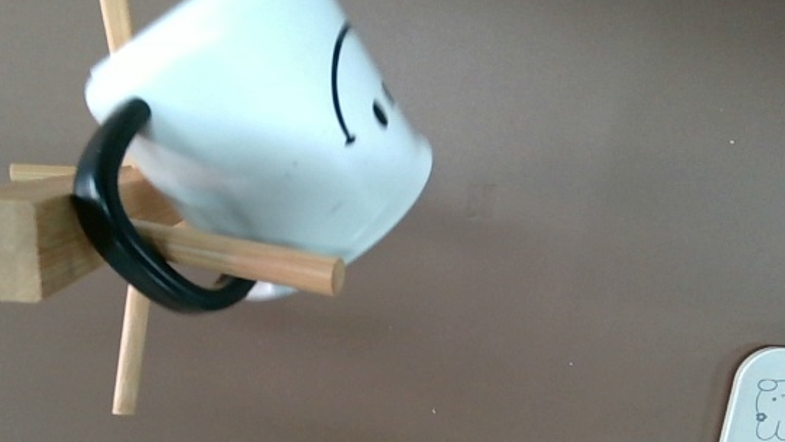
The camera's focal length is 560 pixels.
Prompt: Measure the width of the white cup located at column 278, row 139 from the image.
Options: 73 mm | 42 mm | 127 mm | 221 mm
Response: 73 mm

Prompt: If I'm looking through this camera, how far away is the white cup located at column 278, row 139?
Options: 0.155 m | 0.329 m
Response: 0.155 m

